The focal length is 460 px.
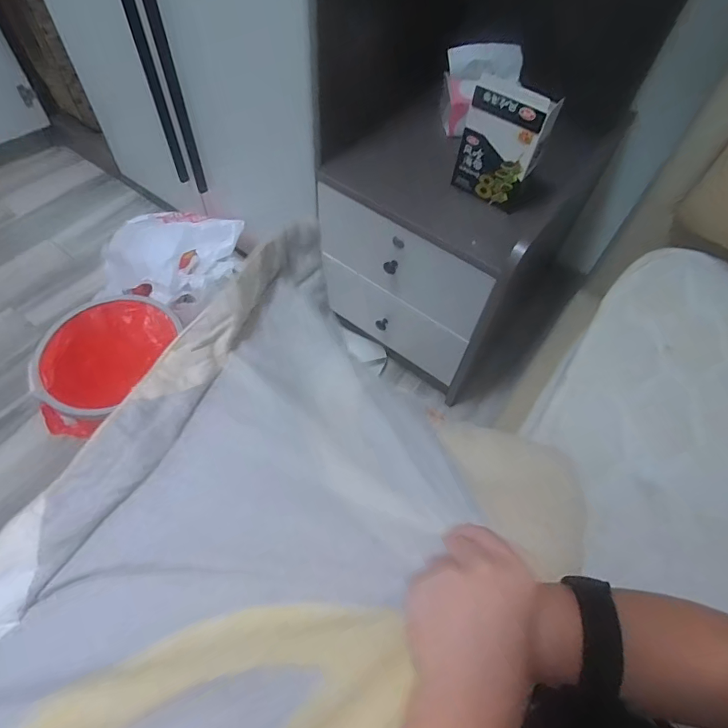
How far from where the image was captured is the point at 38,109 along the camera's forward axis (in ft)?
4.514

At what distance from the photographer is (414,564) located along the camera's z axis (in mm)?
309

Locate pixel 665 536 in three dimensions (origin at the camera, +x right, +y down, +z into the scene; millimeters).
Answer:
(346, 198, 523)

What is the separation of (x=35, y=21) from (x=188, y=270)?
76.8 centimetres

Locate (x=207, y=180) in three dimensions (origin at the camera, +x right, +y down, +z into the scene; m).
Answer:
(-0.366, -0.429, 1.067)

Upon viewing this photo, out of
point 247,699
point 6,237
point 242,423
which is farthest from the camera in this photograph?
point 6,237

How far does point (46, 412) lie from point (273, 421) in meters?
0.611

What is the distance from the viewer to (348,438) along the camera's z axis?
38.3 centimetres

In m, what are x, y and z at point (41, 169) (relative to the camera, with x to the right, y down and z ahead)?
(-1.001, -0.605, 1.416)

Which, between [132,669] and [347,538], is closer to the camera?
[132,669]

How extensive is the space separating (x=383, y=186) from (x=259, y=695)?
83.0 centimetres

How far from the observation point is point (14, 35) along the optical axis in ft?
4.060

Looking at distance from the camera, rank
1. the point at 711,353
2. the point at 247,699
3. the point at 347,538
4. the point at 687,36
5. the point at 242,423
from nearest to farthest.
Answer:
1. the point at 247,699
2. the point at 347,538
3. the point at 242,423
4. the point at 711,353
5. the point at 687,36

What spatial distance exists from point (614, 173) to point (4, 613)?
1.204 m

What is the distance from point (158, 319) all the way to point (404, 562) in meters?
0.724

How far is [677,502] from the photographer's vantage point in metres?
0.547

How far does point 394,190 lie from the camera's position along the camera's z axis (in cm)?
87.7

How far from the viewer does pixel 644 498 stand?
0.550 meters

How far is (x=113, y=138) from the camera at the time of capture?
123.6cm

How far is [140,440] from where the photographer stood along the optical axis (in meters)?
0.354

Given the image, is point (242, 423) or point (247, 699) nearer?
point (247, 699)

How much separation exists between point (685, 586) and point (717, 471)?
15.8 cm

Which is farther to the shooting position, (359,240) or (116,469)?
(359,240)
